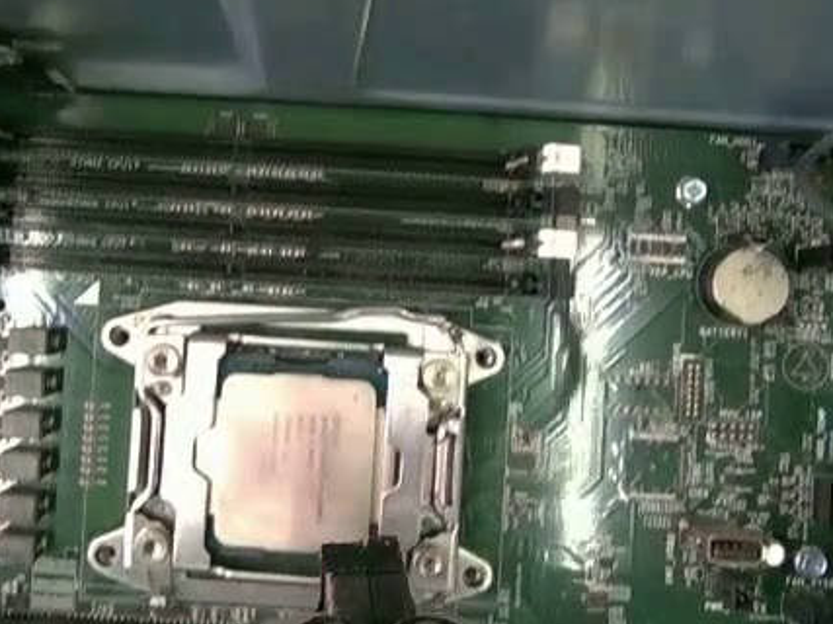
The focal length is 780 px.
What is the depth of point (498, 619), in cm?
19.7
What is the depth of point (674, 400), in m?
0.200
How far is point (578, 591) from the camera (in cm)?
19.8
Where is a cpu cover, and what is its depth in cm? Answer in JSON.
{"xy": [437, 467], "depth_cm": 19.3}
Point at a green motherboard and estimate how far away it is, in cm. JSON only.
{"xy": [634, 404], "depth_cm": 20.0}
